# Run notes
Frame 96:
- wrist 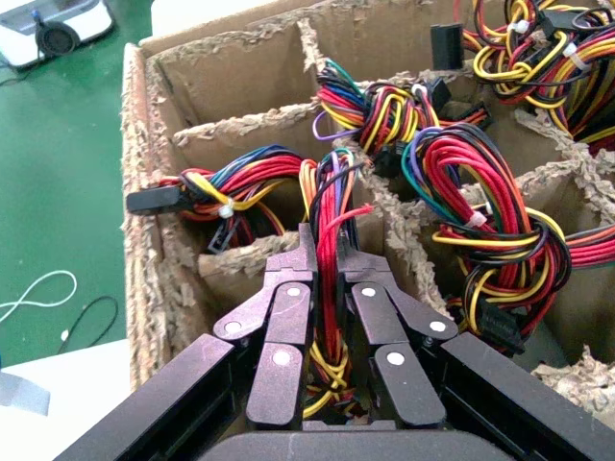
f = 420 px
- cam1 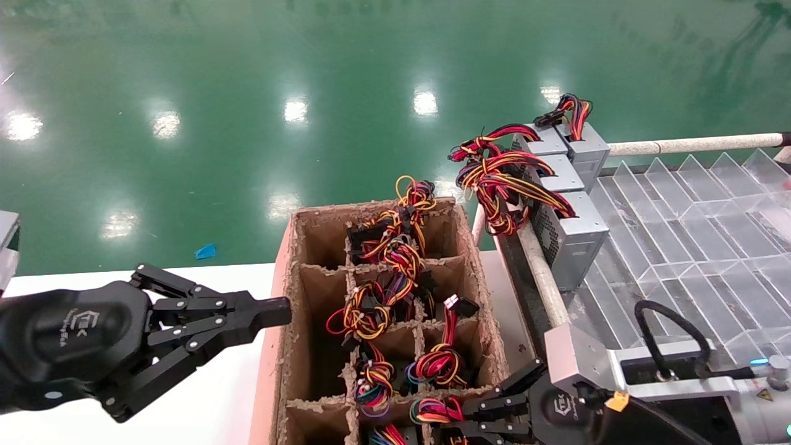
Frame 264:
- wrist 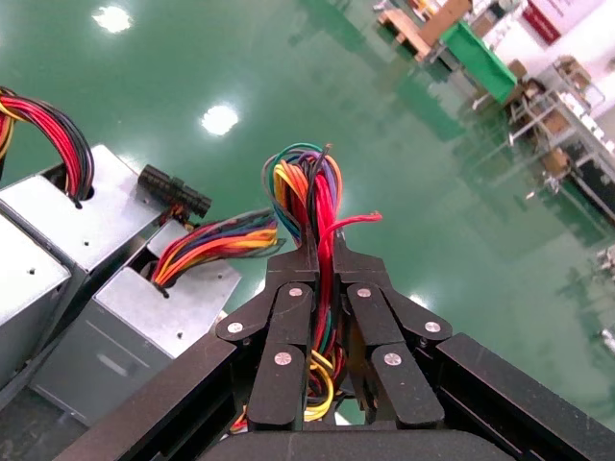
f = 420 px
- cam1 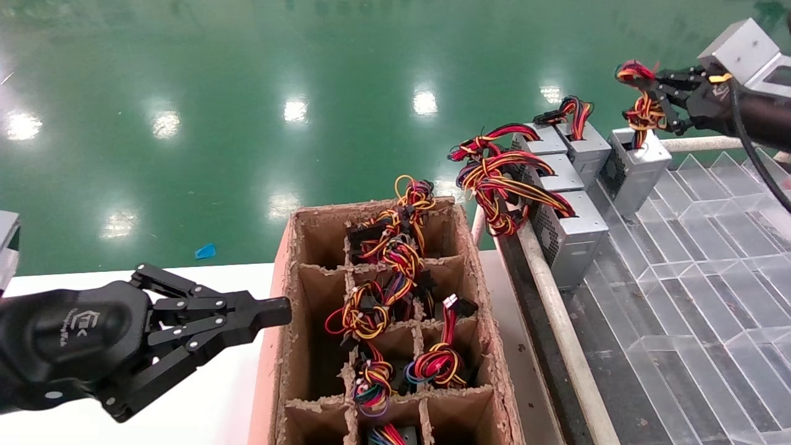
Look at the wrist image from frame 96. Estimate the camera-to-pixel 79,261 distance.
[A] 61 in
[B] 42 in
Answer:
[A]
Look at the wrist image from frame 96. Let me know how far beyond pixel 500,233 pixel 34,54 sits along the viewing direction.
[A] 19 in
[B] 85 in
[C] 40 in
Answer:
[B]
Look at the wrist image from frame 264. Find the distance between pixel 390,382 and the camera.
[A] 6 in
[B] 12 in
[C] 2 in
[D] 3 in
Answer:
[D]
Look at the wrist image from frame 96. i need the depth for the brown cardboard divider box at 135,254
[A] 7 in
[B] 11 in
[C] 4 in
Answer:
[A]
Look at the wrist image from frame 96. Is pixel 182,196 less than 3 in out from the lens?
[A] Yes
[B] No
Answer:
[B]
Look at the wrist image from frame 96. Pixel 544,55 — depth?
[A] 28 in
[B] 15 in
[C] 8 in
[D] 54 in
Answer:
[C]
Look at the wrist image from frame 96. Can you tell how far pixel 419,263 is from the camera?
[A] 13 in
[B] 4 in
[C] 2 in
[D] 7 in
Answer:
[D]
